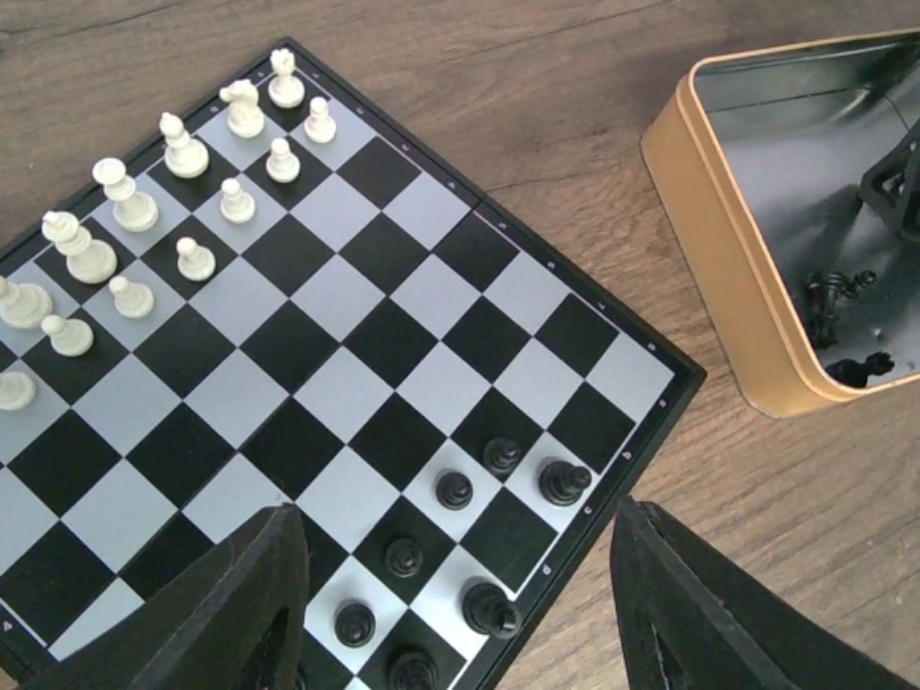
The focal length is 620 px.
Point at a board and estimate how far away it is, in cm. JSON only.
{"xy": [386, 343], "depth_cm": 28.6}
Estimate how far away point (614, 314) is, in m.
0.307
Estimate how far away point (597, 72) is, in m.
0.378
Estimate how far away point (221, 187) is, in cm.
29.9
